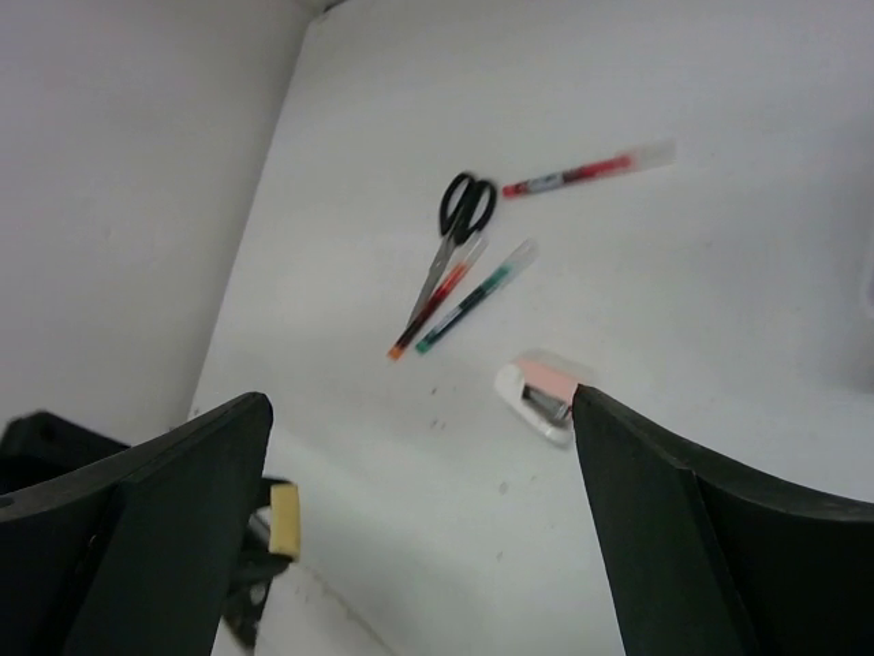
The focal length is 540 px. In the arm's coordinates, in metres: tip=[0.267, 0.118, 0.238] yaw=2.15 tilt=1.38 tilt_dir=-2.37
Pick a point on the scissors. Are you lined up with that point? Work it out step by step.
Scissors: pixel (459, 205)
Going straight down, the gripper lands at: (715, 481)
Gap right in the image ≈ -0.159 m
Gap up in the image ≈ 0.256 m
Image right, in the arm's axes = (cos(yaw), sin(yaw)) = (cos(2.15), sin(2.15)) = (-0.547, 0.837)
Image up, in the arm's axes = (-sin(yaw), cos(yaw)) = (-0.837, -0.547)
Move = gap right × image right + gap up × image up = -0.159 × (-0.547, 0.837) + 0.256 × (-0.837, -0.547) = (-0.127, -0.273) m
Goal = tip + move = (0.267, 0.118) + (-0.127, -0.273) = (0.140, -0.155) m
Distance to move = √((-0.127)² + (-0.273)²) = 0.301 m
Lined up (within 0.02 m)? 0.301 ≥ 0.02, so no
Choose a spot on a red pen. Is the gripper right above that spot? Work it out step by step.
Red pen: pixel (650, 156)
Going straight down, the gripper lands at: (715, 481)
Gap right in the image ≈ 0.008 m, after correcting for the viewing angle (in raw pixels, the point is left of the landing spot)
Gap up in the image ≈ 0.211 m
Image right, in the arm's axes = (cos(yaw), sin(yaw)) = (cos(2.15), sin(2.15)) = (-0.547, 0.837)
Image up, in the arm's axes = (-sin(yaw), cos(yaw)) = (-0.837, -0.547)
Move = gap right × image right + gap up × image up = 0.008 × (-0.547, 0.837) + 0.211 × (-0.837, -0.547) = (-0.181, -0.109) m
Goal = tip + move = (0.267, 0.118) + (-0.181, -0.109) = (0.086, 0.009) m
Distance to move = √((-0.181)² + (-0.109)²) = 0.211 m
Lined up (within 0.02 m)? 0.211 ≥ 0.02, so no
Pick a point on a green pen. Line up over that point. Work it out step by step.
Green pen: pixel (523, 256)
Going straight down, the gripper lands at: (715, 481)
Gap right in the image ≈ -0.103 m
Gap up in the image ≈ 0.183 m
Image right, in the arm's axes = (cos(yaw), sin(yaw)) = (cos(2.15), sin(2.15)) = (-0.547, 0.837)
Image up, in the arm's axes = (-sin(yaw), cos(yaw)) = (-0.837, -0.547)
Move = gap right × image right + gap up × image up = -0.103 × (-0.547, 0.837) + 0.183 × (-0.837, -0.547) = (-0.097, -0.186) m
Goal = tip + move = (0.267, 0.118) + (-0.097, -0.186) = (0.170, -0.068) m
Distance to move = √((-0.097)² + (-0.186)²) = 0.210 m
Lined up before the move (within 0.02 m)? 0.210 ≥ 0.02, so no
